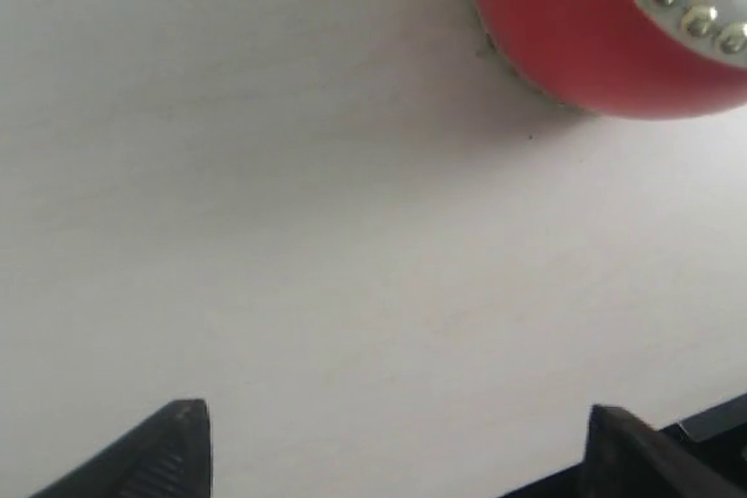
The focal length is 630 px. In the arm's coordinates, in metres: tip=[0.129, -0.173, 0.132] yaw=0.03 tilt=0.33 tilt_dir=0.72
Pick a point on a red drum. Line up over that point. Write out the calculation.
Red drum: pixel (634, 58)
Going straight down, the gripper lands at: (315, 305)
Error right in the image ~ 0.085 m
Error up in the image ~ 0.086 m
Image right, in the arm's axes = (cos(yaw), sin(yaw)) = (cos(0.03), sin(0.03)) = (1.000, 0.030)
Image up, in the arm's axes = (-sin(yaw), cos(yaw)) = (-0.030, 1.000)
Move = error right * image right + error up * image up = 0.085 * (1.000, 0.030) + 0.086 * (-0.030, 1.000) = (0.082, 0.089) m
Goal = tip + move = (0.129, -0.173) + (0.082, 0.089) = (0.211, -0.084) m
Length of the move = sqrt(0.082**2 + 0.089**2) = 0.121 m
Lined up to begin with (within 0.02 m)? 0.121 >= 0.02, so no
